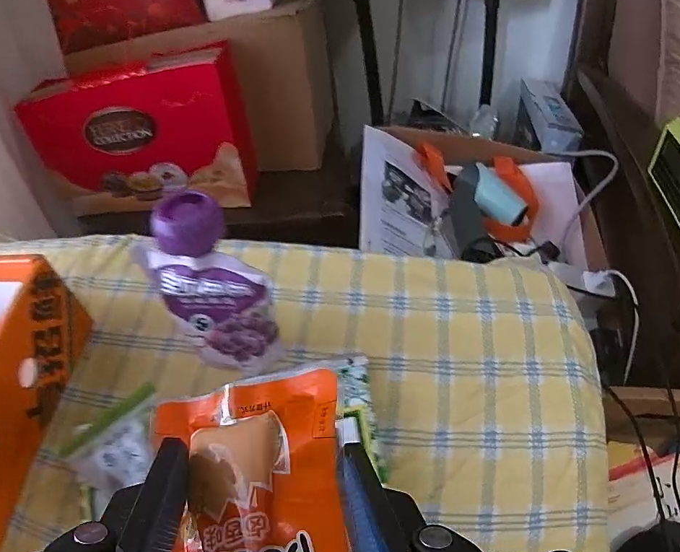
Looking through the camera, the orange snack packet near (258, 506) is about 0.095 metres away.
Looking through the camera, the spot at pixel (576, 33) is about 0.727 metres away.
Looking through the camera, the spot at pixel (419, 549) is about 0.070 metres away.
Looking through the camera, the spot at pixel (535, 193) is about 0.621 metres away.
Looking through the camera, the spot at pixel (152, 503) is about 0.077 metres away.
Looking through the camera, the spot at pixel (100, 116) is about 0.513 metres away.
